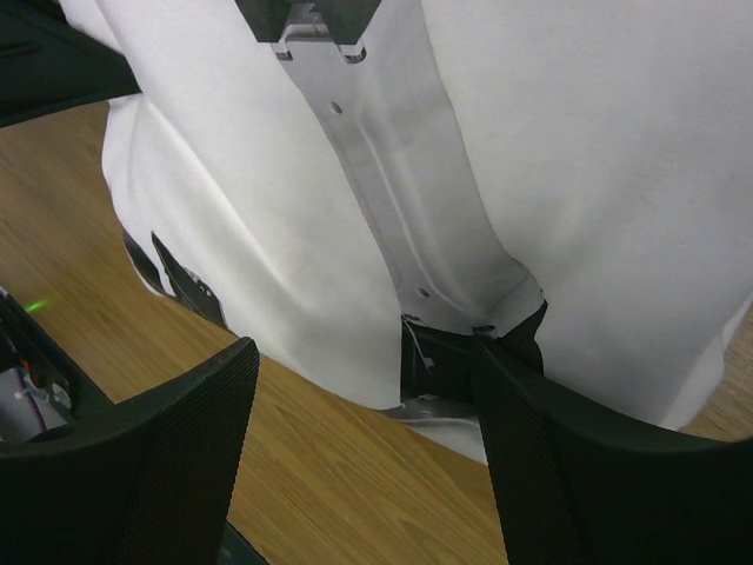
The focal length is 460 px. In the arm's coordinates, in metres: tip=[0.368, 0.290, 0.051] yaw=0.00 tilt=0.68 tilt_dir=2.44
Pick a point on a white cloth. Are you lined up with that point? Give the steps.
White cloth: at (605, 114)
Spot straight below the gripper: (366, 341)
Offset right in the image ≈ 0.059 m
Offset up in the image ≈ 0.073 m
Image right, in the arm's axes = (cos(yaw), sin(yaw)) = (cos(0.00), sin(0.00)) = (1.000, 0.000)
Image up, in the arm's axes = (-sin(yaw), cos(yaw)) = (0.000, 1.000)
Move = offset right × image right + offset up × image up = 0.059 × (1.000, 0.000) + 0.073 × (0.000, 1.000) = (0.059, 0.073) m
Goal = tip + move = (0.368, 0.290) + (0.059, 0.073) = (0.427, 0.363) m
Distance to move = √(0.059² + 0.073²) = 0.094 m
Lined up (within 0.02 m)? 0.094 ≥ 0.02, so no
